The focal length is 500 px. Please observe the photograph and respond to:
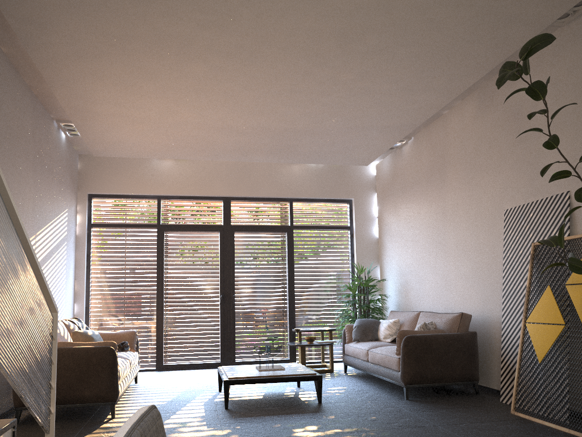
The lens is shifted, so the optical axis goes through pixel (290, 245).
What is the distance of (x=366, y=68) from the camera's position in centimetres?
513

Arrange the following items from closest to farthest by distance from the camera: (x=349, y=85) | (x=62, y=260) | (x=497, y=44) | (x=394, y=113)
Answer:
1. (x=497, y=44)
2. (x=349, y=85)
3. (x=394, y=113)
4. (x=62, y=260)

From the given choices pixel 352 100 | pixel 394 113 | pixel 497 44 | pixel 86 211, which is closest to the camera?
pixel 497 44

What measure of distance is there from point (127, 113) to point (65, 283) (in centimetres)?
280

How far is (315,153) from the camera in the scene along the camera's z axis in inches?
316

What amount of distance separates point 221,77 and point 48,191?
2.89 m

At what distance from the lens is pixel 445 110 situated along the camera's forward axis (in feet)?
21.9

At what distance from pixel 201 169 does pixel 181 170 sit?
34 cm

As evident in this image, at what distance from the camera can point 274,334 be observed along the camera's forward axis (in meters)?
8.72

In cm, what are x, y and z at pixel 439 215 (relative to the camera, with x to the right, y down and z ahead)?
(203, -42, 691)

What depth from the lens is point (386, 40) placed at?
4.58 metres

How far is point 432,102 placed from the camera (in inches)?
239

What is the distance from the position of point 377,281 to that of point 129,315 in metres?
4.12

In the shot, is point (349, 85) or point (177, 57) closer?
point (177, 57)

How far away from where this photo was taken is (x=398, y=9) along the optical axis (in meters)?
4.10

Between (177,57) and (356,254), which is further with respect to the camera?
(356,254)

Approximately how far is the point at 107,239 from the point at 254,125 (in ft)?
11.1

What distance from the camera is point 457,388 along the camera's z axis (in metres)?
6.02

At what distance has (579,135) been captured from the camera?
4.43m

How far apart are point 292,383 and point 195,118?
3668 mm

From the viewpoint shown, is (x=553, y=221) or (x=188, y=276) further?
(x=188, y=276)

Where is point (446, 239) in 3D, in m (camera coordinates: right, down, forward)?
(2.07, -0.09, 6.71)

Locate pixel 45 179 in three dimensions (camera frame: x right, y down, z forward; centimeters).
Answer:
(-309, -84, 632)
